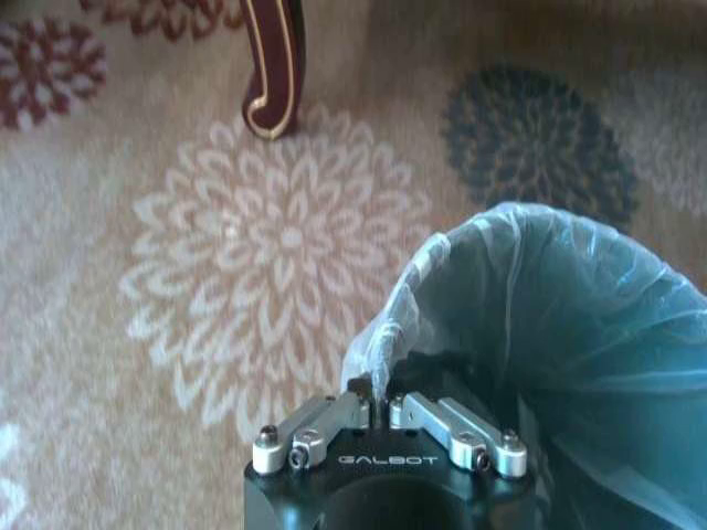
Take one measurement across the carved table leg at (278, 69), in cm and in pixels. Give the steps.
Real span: about 8.1 cm
Edge pixels: (255, 69), (304, 70)
Span in pixels = sqrt((304 - 255)^2 + (70 - 69)^2) = 49 px
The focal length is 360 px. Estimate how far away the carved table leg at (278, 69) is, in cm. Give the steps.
Depth = focal length * real span / span in pixels = 360 * 8.1 / 49 = 59.5 cm
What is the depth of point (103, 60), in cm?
72.0
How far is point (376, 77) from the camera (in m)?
0.765
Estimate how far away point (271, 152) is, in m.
0.659
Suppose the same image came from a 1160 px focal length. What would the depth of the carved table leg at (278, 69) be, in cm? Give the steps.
Depth = focal length * real span / span in pixels = 1160 * 8.1 / 49 = 191.8 cm
